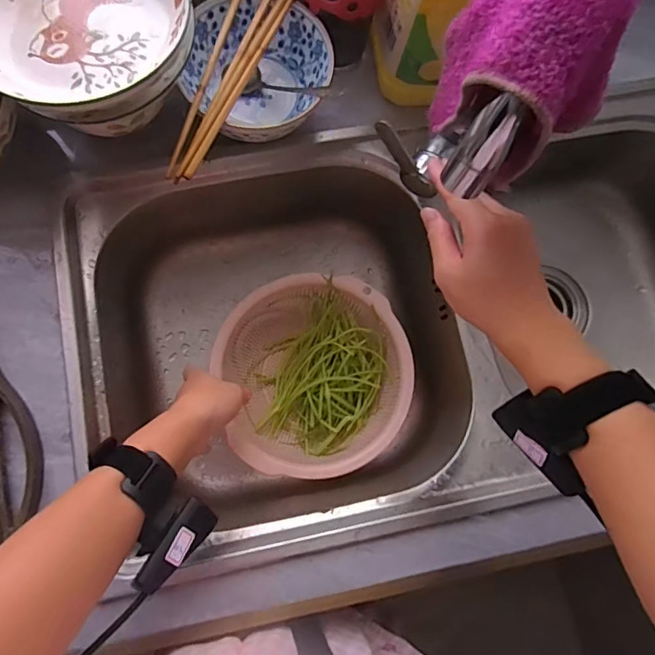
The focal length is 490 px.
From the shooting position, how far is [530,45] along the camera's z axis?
191 millimetres

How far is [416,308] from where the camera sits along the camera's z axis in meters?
0.640

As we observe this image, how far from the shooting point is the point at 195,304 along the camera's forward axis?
25.18 inches

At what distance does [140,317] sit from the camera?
1.969 ft

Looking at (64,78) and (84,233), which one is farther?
(84,233)

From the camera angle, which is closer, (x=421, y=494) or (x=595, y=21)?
(x=595, y=21)

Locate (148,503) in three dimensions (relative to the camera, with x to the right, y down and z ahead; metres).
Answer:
(-0.129, 0.126, 0.351)

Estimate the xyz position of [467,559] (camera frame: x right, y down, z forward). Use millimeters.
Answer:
(121, 203, 455)

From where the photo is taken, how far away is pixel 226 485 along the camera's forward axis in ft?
1.934

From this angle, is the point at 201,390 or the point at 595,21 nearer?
the point at 595,21

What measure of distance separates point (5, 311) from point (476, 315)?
1.394 ft

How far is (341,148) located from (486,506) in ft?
1.259

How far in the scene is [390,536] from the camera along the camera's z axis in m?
0.449

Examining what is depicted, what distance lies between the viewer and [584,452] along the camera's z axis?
298mm

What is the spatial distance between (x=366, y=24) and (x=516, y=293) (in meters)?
0.359

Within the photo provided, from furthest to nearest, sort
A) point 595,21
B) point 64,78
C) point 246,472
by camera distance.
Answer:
point 246,472, point 64,78, point 595,21

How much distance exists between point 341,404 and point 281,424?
0.256ft

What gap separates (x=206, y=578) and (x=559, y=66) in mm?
449

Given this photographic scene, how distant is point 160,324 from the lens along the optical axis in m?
0.619

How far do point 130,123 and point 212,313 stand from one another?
0.269 meters

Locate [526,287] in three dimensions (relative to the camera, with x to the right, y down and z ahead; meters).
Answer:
(0.127, -0.026, 0.330)

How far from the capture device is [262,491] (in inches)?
23.17

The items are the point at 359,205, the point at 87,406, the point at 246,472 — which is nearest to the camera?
the point at 87,406
